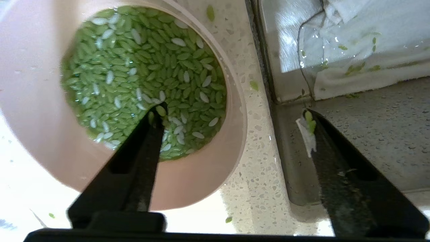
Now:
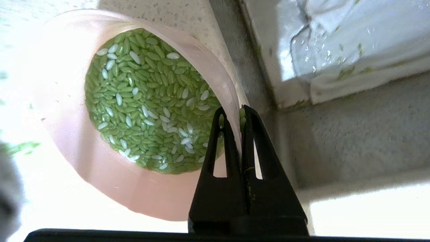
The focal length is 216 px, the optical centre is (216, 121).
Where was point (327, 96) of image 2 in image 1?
[331, 93]
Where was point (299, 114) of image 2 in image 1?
[300, 110]
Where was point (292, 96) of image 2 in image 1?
[293, 89]
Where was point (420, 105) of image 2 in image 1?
out of view
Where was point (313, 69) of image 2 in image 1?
[320, 62]
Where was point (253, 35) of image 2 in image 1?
[259, 16]
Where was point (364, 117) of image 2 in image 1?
[375, 120]
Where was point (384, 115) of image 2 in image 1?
[397, 120]
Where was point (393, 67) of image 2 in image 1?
[404, 67]
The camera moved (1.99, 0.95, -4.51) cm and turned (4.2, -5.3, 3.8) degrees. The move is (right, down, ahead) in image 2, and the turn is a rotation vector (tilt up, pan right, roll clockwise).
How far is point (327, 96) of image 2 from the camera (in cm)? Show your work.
In image 1: (331, 93)
Lens distortion: small
Without the rotation = (331, 93) rotated by (-4.2, 5.3, -3.8) degrees = (355, 99)
Shift in x = 355 - 327 = 28 px
Pixels from centre = 355 - 216 = 139 px
Depth = (focal length * move right - pixels from centre * move ahead) / shift = (216 * 1.99 - 139 * (-4.51)) / 28 = (429.84 - (-626.89)) / 28 = 1056.73 / 28 = 37.7 cm
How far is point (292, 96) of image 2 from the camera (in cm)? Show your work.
In image 1: (293, 89)
Lens distortion: small
Without the rotation = (293, 89) rotated by (-4.2, 5.3, -3.8) degrees = (314, 98)
Shift in x = 314 - 292 = 22 px
Pixels from centre = 314 - 216 = 98 px
Depth = (focal length * move right - pixels from centre * move ahead) / shift = (216 * 1.99 - 98 * (-4.51)) / 22 = (429.84 - (-441.98)) / 22 = 871.82 / 22 = 39.6 cm
